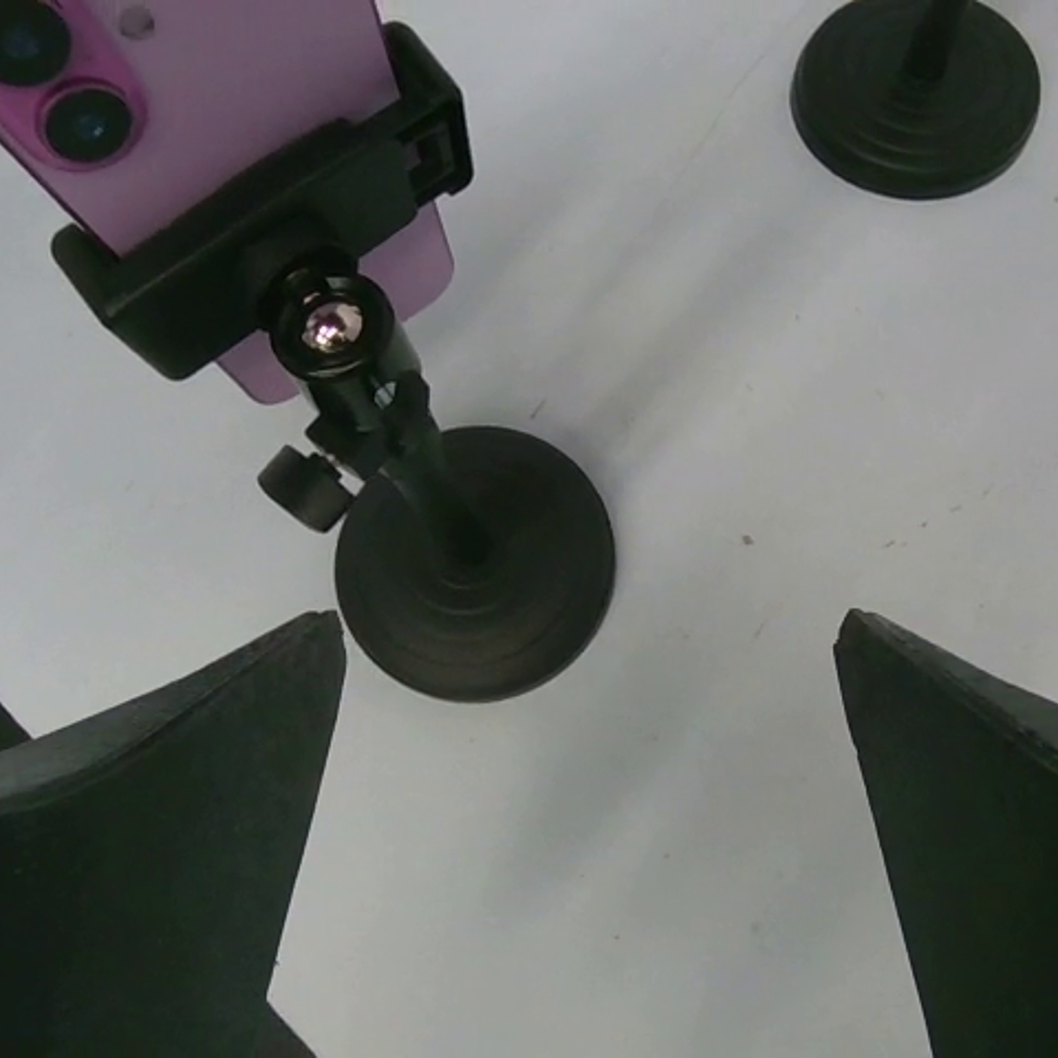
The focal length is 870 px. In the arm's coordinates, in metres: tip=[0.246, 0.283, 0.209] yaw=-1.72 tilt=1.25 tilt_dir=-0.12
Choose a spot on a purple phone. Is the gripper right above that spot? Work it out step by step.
Purple phone: pixel (131, 104)
Going straight down, the gripper lands at: (631, 755)
Gap right in the picture ≈ -0.075 m
Gap up in the picture ≈ 0.084 m
Picture right, in the arm's axes = (cos(yaw), sin(yaw)) = (cos(-1.72), sin(-1.72)) = (-0.149, -0.989)
Picture up, in the arm's axes = (-sin(yaw), cos(yaw)) = (0.989, -0.149)
Move = gap right × picture right + gap up × picture up = -0.075 × (-0.149, -0.989) + 0.084 × (0.989, -0.149) = (0.094, 0.062) m
Target = tip + move = (0.246, 0.283) + (0.094, 0.062) = (0.340, 0.345) m
Length of the move = √(0.094² + 0.062²) = 0.113 m
Lined up (within 0.02 m)? 0.113 ≥ 0.02, so no
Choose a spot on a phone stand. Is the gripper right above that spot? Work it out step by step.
Phone stand: pixel (474, 560)
Going straight down, the gripper lands at: (631, 755)
Gap right in the picture ≈ -0.058 m
Gap up in the picture ≈ 0.071 m
Picture right, in the arm's axes = (cos(yaw), sin(yaw)) = (cos(-1.72), sin(-1.72)) = (-0.149, -0.989)
Picture up, in the arm's axes = (-sin(yaw), cos(yaw)) = (0.989, -0.149)
Move = gap right × picture right + gap up × picture up = -0.058 × (-0.149, -0.989) + 0.071 × (0.989, -0.149) = (0.079, 0.047) m
Target = tip + move = (0.246, 0.283) + (0.079, 0.047) = (0.325, 0.330) m
Length of the move = √(0.079² + 0.047²) = 0.092 m
Lined up (within 0.02 m)? 0.092 ≥ 0.02, so no
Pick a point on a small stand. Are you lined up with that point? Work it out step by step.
Small stand: pixel (915, 98)
Going straight down, the gripper lands at: (631, 755)
Gap right in the picture ≈ 0.136 m
Gap up in the picture ≈ 0.285 m
Picture right, in the arm's axes = (cos(yaw), sin(yaw)) = (cos(-1.72), sin(-1.72)) = (-0.149, -0.989)
Picture up, in the arm's axes = (-sin(yaw), cos(yaw)) = (0.989, -0.149)
Move = gap right × picture right + gap up × picture up = 0.136 × (-0.149, -0.989) + 0.285 × (0.989, -0.149) = (0.262, -0.177) m
Target = tip + move = (0.246, 0.283) + (0.262, -0.177) = (0.508, 0.106) m
Length of the move = √(0.262² + (-0.177)²) = 0.316 m
Lined up (within 0.02 m)? 0.316 ≥ 0.02, so no
